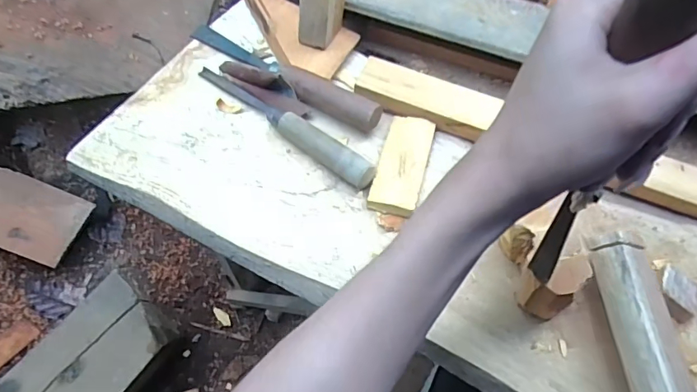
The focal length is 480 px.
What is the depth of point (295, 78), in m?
0.528
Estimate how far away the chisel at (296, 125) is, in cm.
51.9
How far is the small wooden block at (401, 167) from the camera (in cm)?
49.7
